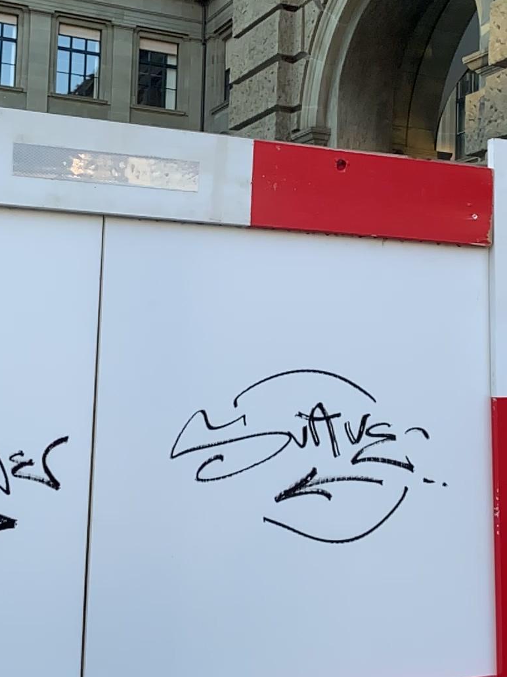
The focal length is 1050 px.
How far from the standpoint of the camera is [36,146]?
5.25 feet

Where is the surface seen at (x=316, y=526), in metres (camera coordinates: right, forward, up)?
(0.11, 1.83, -0.32)

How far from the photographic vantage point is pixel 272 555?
1816 millimetres

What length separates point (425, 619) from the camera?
189 cm

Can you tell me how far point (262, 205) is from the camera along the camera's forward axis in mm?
1752

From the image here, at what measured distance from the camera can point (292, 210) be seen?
177 cm

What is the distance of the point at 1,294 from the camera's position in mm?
1616

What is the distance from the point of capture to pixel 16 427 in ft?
5.40

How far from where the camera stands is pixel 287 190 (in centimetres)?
177

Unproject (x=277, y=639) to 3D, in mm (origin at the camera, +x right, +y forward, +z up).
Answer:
(42, 1828, -509)

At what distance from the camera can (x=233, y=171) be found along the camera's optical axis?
1735mm
